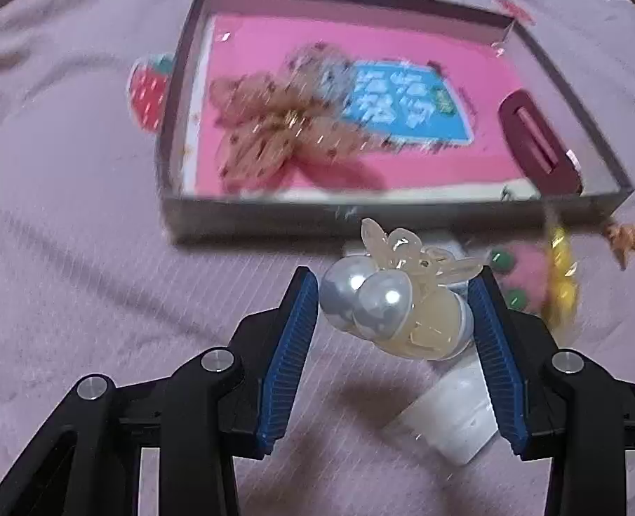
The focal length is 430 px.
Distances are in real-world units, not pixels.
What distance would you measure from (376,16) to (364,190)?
195 mm

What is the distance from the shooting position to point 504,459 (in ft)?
0.61

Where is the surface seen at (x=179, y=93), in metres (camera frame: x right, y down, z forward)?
(-0.086, -0.094, 0.238)

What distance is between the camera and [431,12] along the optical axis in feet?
1.12

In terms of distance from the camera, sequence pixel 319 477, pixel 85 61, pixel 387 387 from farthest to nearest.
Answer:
pixel 85 61, pixel 387 387, pixel 319 477

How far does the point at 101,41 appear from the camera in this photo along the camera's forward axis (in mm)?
265

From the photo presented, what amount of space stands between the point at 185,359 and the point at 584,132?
0.32 m

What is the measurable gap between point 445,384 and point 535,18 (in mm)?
459

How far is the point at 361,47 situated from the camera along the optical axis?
324 millimetres

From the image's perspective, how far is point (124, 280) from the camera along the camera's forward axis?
19.9 centimetres

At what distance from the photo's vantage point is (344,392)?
0.20 meters

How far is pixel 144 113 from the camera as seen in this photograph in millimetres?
251

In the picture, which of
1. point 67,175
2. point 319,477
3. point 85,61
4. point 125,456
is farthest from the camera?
point 85,61

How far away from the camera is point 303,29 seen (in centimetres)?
32.3

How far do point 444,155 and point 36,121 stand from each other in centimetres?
28.0

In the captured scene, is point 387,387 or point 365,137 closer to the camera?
point 387,387

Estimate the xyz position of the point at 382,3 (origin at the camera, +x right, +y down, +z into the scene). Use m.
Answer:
(0.052, -0.221, 0.329)

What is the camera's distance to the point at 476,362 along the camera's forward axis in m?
0.21

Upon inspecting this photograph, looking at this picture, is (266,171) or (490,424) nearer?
(490,424)

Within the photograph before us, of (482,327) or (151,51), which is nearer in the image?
(482,327)

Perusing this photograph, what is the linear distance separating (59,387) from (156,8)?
288 mm

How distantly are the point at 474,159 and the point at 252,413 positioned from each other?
25.9 cm

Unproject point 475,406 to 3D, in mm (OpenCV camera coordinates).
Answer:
(72, 74, 190)
